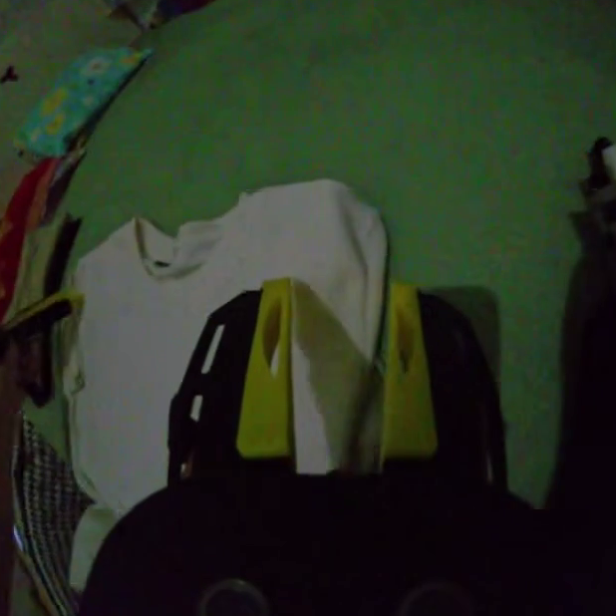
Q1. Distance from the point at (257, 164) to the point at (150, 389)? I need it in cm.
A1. 25.7 cm.

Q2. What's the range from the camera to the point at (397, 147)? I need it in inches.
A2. 8.6 in.

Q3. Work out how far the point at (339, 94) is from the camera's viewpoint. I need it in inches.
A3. 10.2 in.

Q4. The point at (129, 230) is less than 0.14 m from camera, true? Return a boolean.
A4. False

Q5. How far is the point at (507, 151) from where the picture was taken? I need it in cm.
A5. 17.5 cm.

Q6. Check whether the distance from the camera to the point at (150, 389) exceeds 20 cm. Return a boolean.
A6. True

